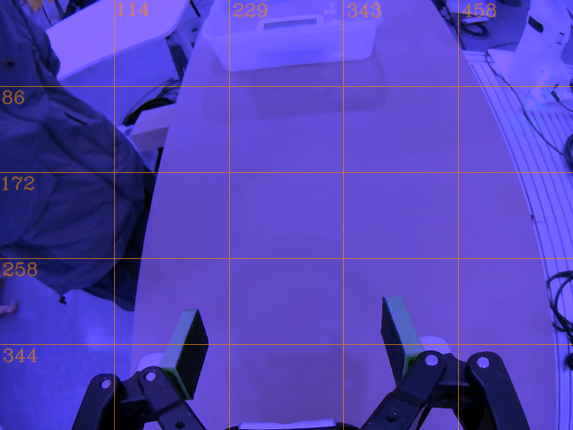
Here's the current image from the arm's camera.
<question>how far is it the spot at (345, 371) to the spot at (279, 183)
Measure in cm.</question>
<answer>27.9 centimetres</answer>
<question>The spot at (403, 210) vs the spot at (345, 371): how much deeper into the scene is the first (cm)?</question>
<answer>7.4 centimetres</answer>
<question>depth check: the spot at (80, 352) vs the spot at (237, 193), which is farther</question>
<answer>the spot at (80, 352)</answer>
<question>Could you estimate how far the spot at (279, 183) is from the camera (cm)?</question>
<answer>48.1 centimetres</answer>
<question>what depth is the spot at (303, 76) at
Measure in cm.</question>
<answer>57.1 centimetres</answer>
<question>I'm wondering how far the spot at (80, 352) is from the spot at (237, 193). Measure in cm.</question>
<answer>148.2 centimetres</answer>
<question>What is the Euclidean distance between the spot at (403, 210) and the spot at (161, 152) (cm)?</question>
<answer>150.5 centimetres</answer>
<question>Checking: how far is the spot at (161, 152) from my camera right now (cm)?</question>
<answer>163.3 centimetres</answer>
